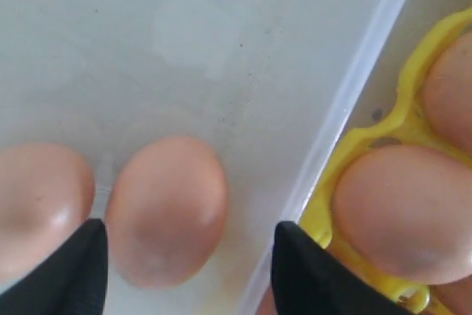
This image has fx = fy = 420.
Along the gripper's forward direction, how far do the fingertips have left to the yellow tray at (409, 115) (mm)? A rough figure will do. 31 mm
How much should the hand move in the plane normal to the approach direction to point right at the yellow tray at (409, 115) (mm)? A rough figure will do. right: 71 mm and up: 30 mm
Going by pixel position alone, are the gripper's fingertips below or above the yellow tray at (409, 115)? below
